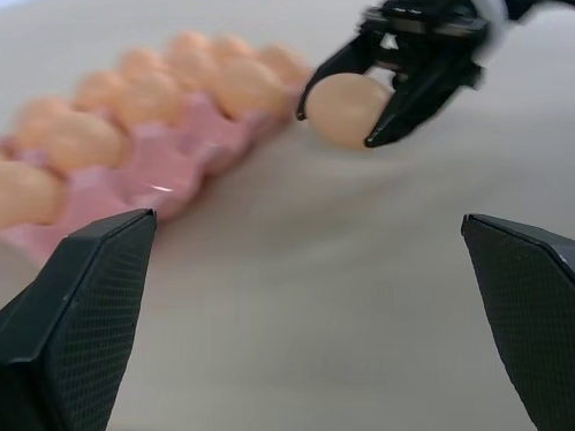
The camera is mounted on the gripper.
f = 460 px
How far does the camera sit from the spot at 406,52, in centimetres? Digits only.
26.0
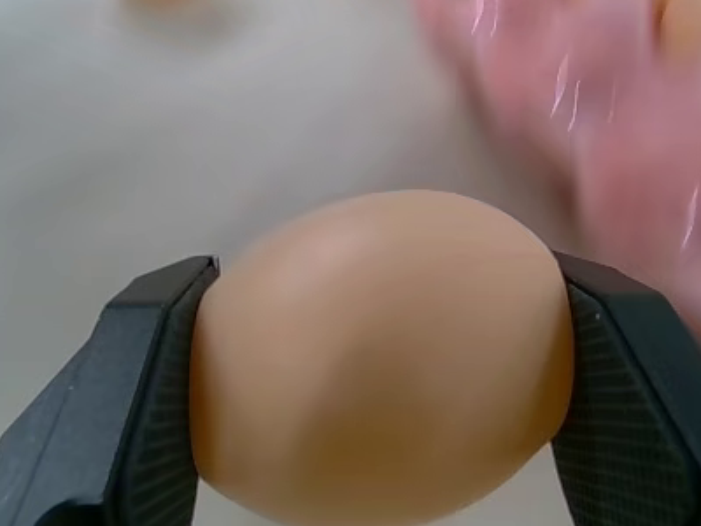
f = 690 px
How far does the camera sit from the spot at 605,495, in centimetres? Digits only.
7.4
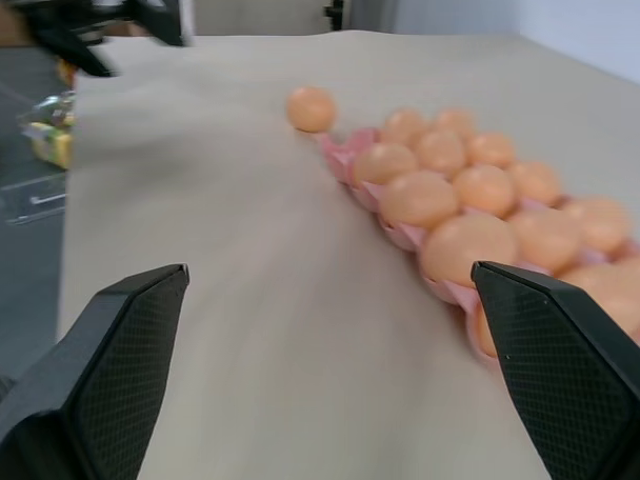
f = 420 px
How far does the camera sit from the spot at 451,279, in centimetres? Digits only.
21.1
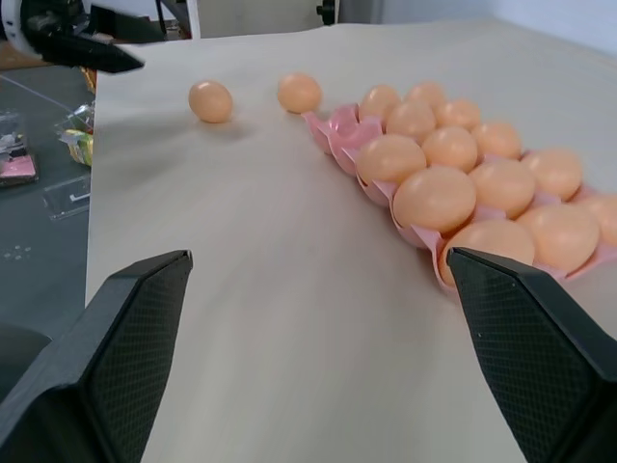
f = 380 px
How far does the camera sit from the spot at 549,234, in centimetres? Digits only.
20.9
